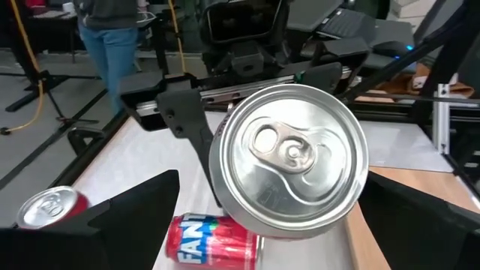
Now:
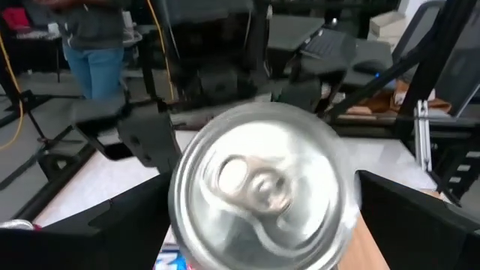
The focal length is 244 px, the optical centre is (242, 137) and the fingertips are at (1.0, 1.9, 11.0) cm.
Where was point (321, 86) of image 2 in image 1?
[342, 68]
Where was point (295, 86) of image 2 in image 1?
[318, 67]
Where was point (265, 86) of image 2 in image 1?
[289, 67]
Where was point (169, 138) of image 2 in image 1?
[201, 112]
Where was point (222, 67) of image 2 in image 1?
[250, 47]
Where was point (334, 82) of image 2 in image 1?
[355, 64]
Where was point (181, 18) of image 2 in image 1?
out of view
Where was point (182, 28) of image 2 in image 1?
[219, 7]
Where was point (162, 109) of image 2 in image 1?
[194, 85]
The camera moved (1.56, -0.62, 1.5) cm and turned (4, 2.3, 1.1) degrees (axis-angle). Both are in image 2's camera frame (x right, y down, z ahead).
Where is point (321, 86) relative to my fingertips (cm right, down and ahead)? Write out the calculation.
Match in image 1: (342, 68)
Lens distortion: small, but the point shifts too little to triangulate reliably
Estimated depth ≈ 15.8 cm
Right of the camera = (x − centre x) × depth / focal length = (321 − 242) × 15.8 / 244 = 5.1 cm
Down from the camera = (y − centre y) × depth / focal length = (86 − 137) × 15.8 / 244 = -3.3 cm
From the fingertips = (right, down, depth) − fingertips = (5.1, -3.3, 15.8) − (1.0, 1.9, 11.0) = (4.1, -5.2, 4.8) cm
Would the fingertips close on that exact spot? no
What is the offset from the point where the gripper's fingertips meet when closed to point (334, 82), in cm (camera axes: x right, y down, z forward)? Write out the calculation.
Match in image 1: (355, 64)
Lens distortion: small
With the camera's turn undone = (355, 64) rotated by (-4, -2.3, -1.1) degrees = (340, 81)
Disparity in x = 340 − 334 = 6 px, too small to triangulate
Estimated depth ≈ 16.2 cm
Right of the camera = (x − centre x) × depth / focal length = (334 − 242) × 16.2 / 244 = 6.1 cm
Down from the camera = (y − centre y) × depth / focal length = (82 − 137) × 16.2 / 244 = -3.7 cm
From the fingertips = (right, down, depth) − fingertips = (6.1, -3.7, 16.2) − (1.0, 1.9, 11.0) = (5.1, -5.6, 5.2) cm
Would the fingertips close on that exact spot? no
